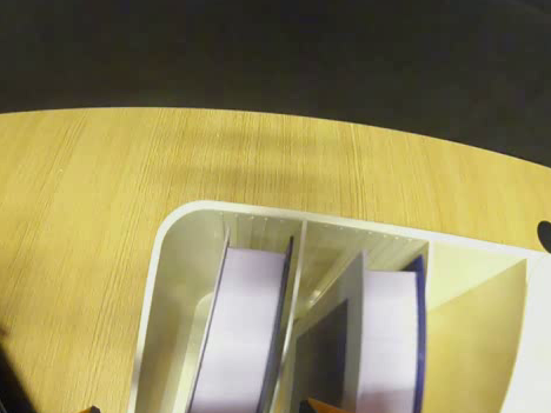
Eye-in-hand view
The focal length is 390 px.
Q: Find the depth of the spot at 410,304.
[a] 15 cm
[b] 29 cm
A: [a] 15 cm
Q: checking depth order, the spot at 66,312 or the spot at 387,239 nearer the camera?
[a] the spot at 387,239
[b] the spot at 66,312
A: [a] the spot at 387,239
Q: So how far is the spot at 387,235 from the spot at 410,304?
[a] 14 cm
[b] 7 cm
[c] 2 cm
[d] 3 cm
A: [b] 7 cm
Q: Is the spot at 278,264 or is the spot at 312,185 the farther one from the camera?
[a] the spot at 278,264
[b] the spot at 312,185
A: [b] the spot at 312,185
Q: The spot at 312,185 is how far from the spot at 165,305?
[a] 7 cm
[b] 3 cm
[c] 25 cm
[d] 13 cm
A: [c] 25 cm
Q: For this image, determine the depth of the spot at 165,305.
[a] 12 cm
[b] 23 cm
A: [b] 23 cm
